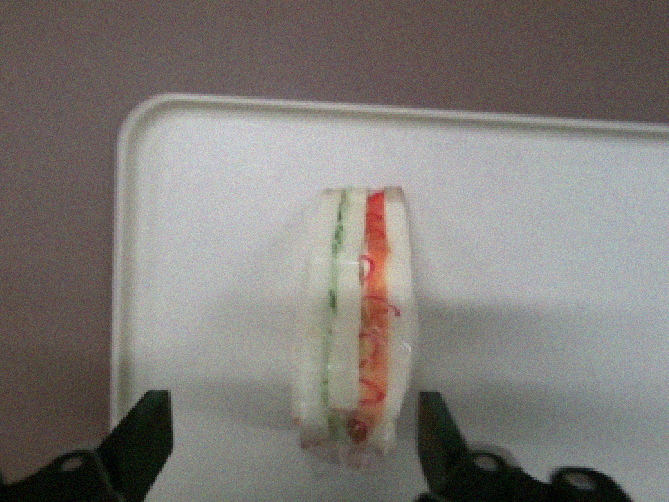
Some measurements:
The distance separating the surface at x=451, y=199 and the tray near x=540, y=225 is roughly 0.055 m.
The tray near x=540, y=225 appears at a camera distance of 0.269 m.
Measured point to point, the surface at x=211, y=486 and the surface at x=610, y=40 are 0.358 m apart.
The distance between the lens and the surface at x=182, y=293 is 0.275 m.
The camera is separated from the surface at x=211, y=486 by 0.283 m.
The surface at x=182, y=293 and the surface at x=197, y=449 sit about 0.099 m from each other.
